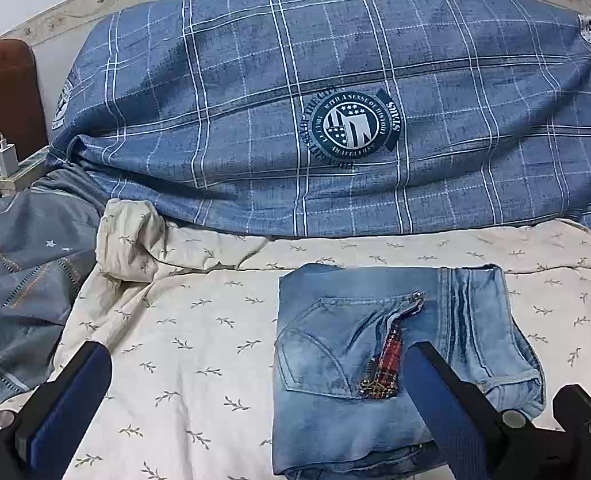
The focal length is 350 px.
the blue plaid quilt at (x=343, y=108) camera distance - 20.8 in
the cream leaf-print sheet at (x=188, y=413) camera distance - 11.0 in
the power strip at (x=22, y=177) camera distance - 19.3 in
the surface at (x=160, y=57) camera distance - 19.9 in
the surface at (x=329, y=163) camera distance - 20.5 in
the surface at (x=141, y=115) camera distance - 21.5 in
the surface at (x=279, y=325) depth from viewpoint - 12.8 in
